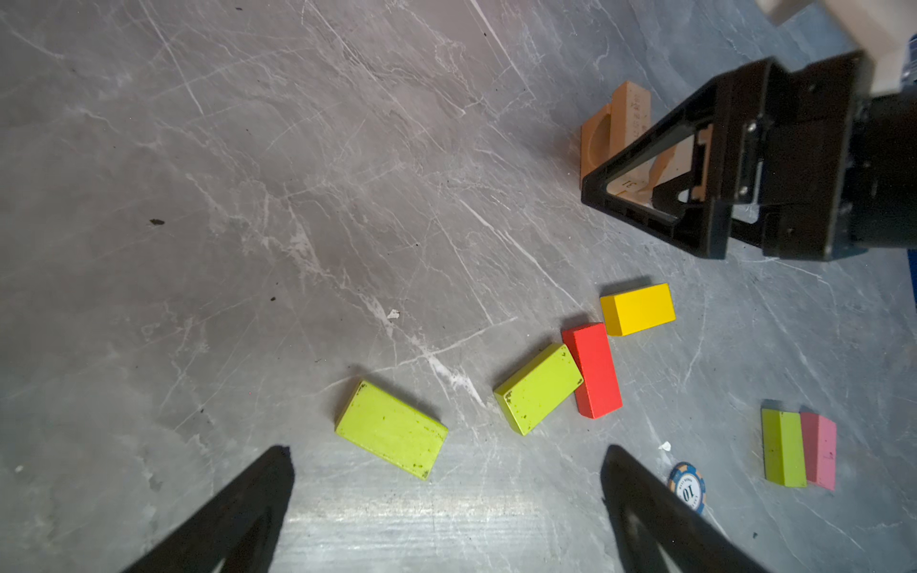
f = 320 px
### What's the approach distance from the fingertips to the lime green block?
About 6.9 centimeters

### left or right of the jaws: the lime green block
Left

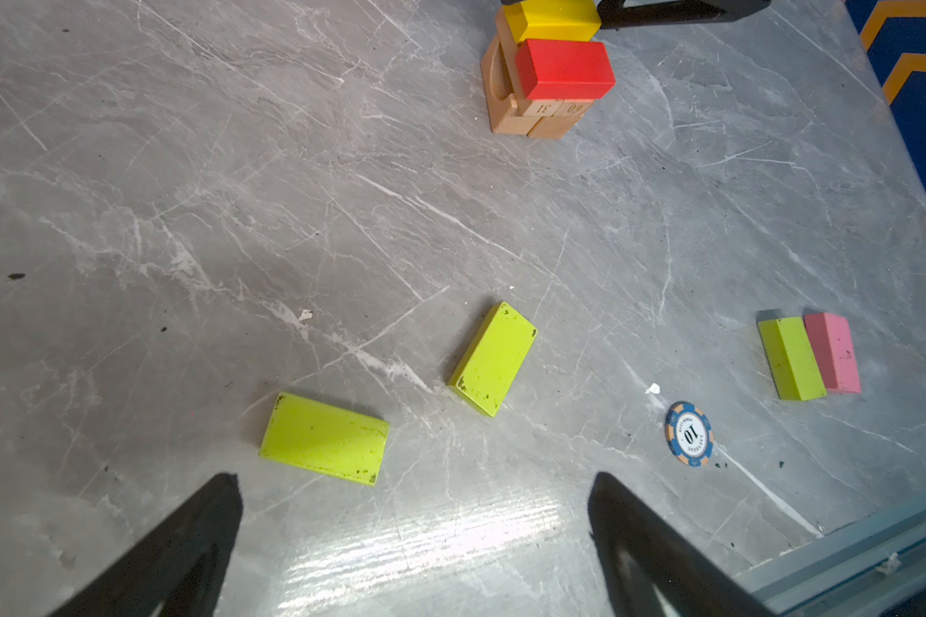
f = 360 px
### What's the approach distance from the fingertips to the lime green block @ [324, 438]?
About 7.3 centimeters

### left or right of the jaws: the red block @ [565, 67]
Right

